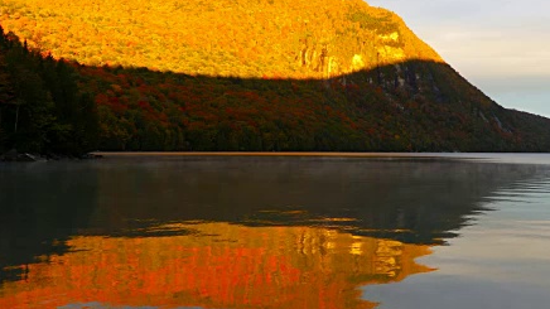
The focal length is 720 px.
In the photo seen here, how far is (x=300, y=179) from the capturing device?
53.6 m

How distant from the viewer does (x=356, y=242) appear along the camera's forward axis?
60.5 ft

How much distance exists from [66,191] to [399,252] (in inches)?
954

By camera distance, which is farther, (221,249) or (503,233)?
(503,233)

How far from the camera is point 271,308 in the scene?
10.5 meters

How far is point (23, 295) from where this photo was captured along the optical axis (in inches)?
436

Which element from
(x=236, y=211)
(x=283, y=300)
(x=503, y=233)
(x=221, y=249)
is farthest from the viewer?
(x=236, y=211)

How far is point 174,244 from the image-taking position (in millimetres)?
17404

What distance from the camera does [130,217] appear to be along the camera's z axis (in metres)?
24.1

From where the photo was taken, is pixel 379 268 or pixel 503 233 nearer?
pixel 379 268

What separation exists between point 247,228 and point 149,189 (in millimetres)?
19447

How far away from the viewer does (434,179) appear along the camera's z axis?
56162 millimetres

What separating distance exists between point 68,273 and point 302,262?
15.4 feet

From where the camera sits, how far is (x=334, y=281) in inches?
509

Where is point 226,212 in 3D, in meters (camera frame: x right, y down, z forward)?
(-1.79, 2.14, 26.39)

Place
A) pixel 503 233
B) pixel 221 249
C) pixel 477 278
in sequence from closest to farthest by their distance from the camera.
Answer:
pixel 477 278 < pixel 221 249 < pixel 503 233

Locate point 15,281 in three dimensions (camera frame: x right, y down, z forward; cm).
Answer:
(-450, 222, 1225)

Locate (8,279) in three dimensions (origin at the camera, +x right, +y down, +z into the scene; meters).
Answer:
(-4.73, 2.22, 12.50)

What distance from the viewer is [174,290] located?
11765 millimetres

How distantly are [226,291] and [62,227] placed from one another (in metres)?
10.6

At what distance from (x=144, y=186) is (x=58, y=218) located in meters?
19.4

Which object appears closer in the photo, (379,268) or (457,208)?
(379,268)

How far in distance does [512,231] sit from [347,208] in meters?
8.39
